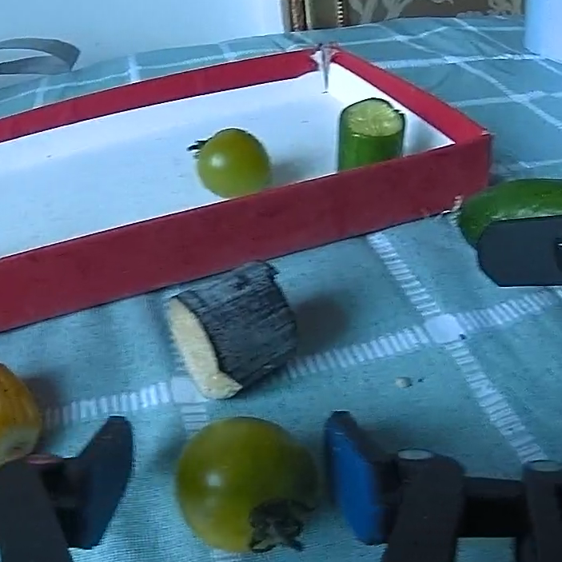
Of the checked cloth at <556, 395> and the green tomato at <245, 483>, which is a longer way from the camera?
1) the green tomato 2) the checked cloth
=> 2) the checked cloth
0.01 m wide hole, the green tomato at <245, 483> pass or not
1) Yes 2) No
=> 2) No
Estimate the real-world distance between the checked cloth at <556, 395> and the green tomato at <245, 483>.
1) 0.045 m 2) 0.071 m 3) 0.111 m
=> 3) 0.111 m
